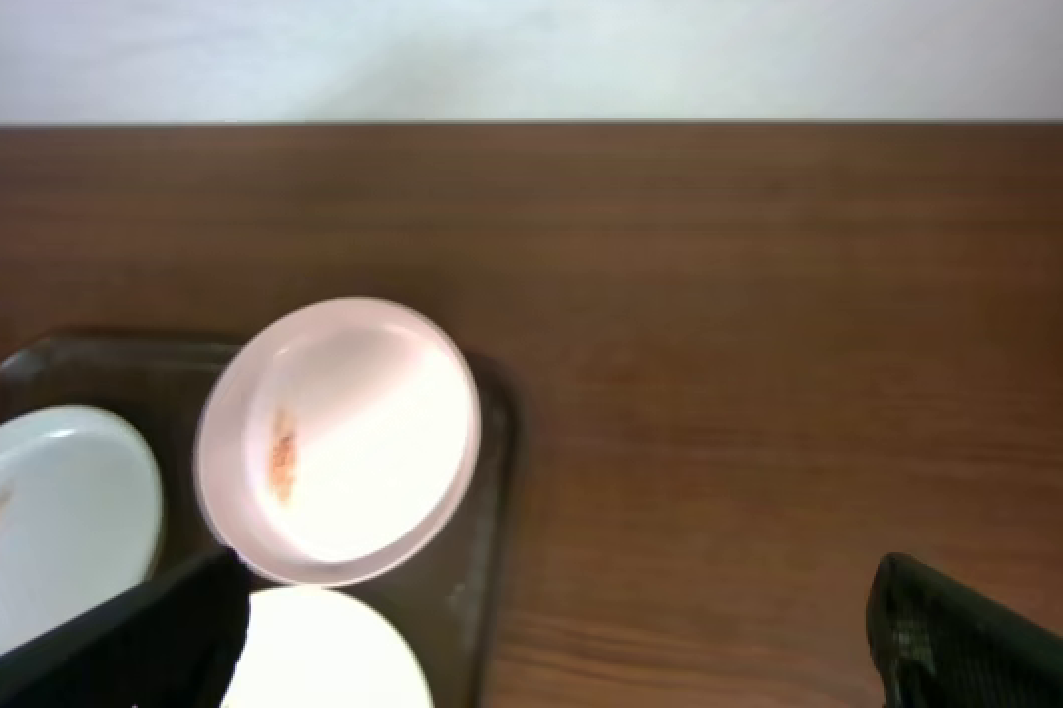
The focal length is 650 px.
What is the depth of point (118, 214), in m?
0.57
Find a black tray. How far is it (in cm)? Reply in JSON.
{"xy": [136, 375], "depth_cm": 48.9}
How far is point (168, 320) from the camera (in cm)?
50.9
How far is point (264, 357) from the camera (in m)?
0.45
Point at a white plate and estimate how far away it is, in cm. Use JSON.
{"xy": [346, 389], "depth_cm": 45.1}
